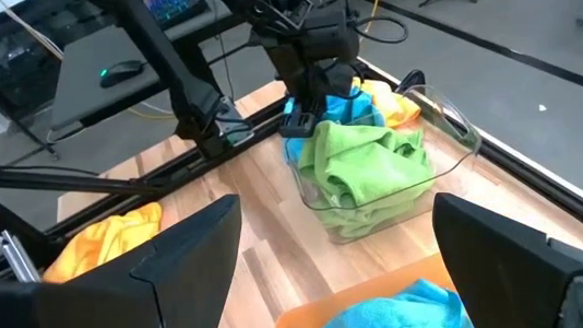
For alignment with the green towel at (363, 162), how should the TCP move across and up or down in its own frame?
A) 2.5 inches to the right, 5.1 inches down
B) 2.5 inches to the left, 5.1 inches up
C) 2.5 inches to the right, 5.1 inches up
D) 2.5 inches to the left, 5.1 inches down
A) 2.5 inches to the right, 5.1 inches down
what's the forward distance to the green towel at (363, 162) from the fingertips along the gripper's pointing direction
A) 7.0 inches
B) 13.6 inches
B) 13.6 inches
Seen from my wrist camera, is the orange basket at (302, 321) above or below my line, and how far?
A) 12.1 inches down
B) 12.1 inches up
A) 12.1 inches down
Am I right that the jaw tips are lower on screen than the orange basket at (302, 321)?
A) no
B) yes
A) no
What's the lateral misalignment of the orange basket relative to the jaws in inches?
0.7 inches to the left.
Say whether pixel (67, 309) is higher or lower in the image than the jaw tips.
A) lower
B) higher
A) lower
